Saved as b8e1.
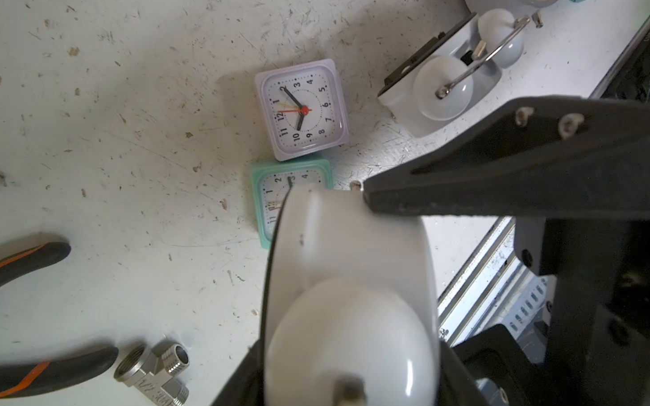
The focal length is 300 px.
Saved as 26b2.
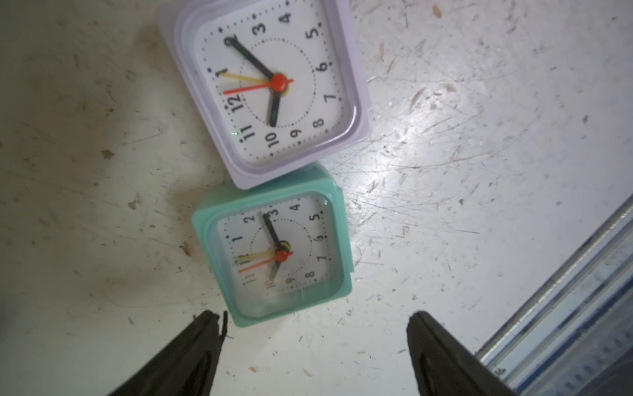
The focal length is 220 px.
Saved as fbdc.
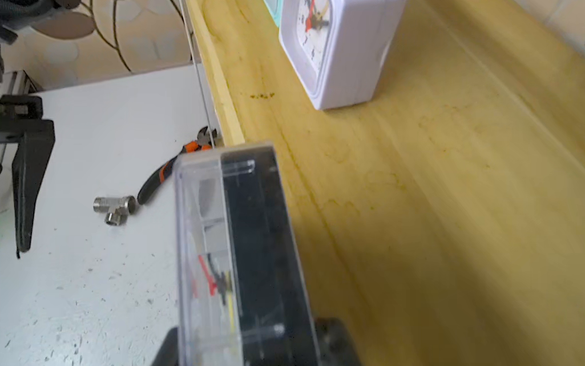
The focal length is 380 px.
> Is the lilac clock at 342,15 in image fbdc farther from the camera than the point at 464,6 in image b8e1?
nope
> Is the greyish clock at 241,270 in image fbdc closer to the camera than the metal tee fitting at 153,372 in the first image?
yep
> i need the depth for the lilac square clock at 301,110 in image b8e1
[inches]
approx. 8.6 inches
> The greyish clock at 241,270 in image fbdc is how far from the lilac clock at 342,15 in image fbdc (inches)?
approx. 4.4 inches
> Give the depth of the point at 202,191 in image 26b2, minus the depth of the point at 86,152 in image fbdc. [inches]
-18.5 inches
